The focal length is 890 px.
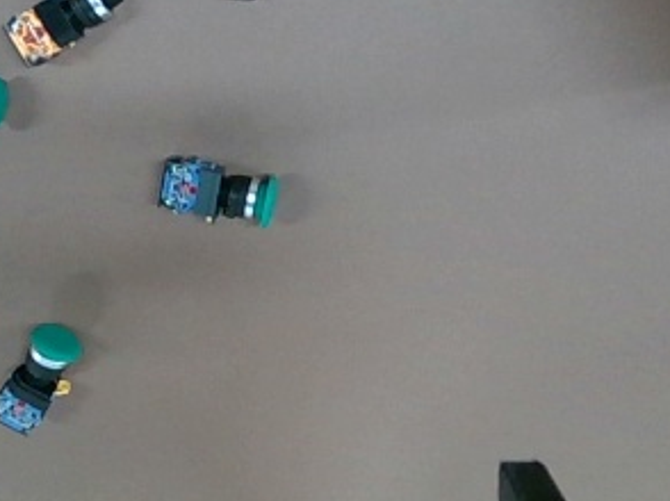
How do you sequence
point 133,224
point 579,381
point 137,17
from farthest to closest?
point 579,381, point 133,224, point 137,17

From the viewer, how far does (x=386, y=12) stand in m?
0.593

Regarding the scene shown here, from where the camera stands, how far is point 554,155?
0.630 m

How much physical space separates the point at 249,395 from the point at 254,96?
227 millimetres

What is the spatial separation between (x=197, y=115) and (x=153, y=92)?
34 millimetres

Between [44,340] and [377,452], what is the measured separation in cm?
26.4

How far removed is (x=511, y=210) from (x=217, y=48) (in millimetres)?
239

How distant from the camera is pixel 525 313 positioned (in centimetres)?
66.6

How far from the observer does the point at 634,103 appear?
2.032ft

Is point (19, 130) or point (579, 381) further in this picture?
point (579, 381)

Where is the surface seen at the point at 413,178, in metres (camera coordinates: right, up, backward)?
(0.056, 0.052, -0.631)

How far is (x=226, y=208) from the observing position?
60.7 centimetres

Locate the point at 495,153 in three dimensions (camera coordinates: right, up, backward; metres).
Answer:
(0.113, 0.070, -0.627)

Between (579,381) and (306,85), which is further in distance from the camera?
(579,381)

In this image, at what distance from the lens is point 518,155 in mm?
629

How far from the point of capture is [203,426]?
0.687 meters

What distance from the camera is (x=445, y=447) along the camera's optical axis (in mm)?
699

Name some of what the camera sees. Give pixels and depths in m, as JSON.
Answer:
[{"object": "green push-button", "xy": [37, 381], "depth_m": 0.646}]
